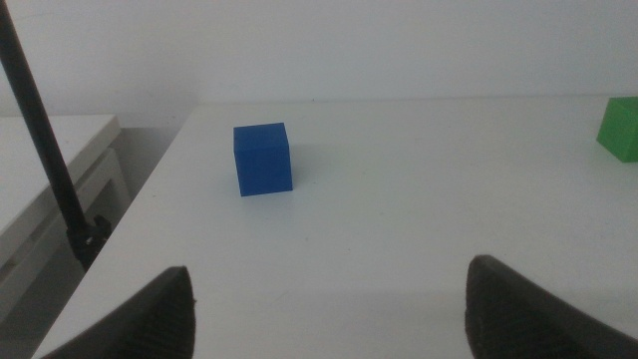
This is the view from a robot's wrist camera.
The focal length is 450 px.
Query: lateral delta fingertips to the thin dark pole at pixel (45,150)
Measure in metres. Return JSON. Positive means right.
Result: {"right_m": -0.270}
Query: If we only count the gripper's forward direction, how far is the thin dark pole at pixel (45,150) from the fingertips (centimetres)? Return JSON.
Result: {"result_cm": 32.4}
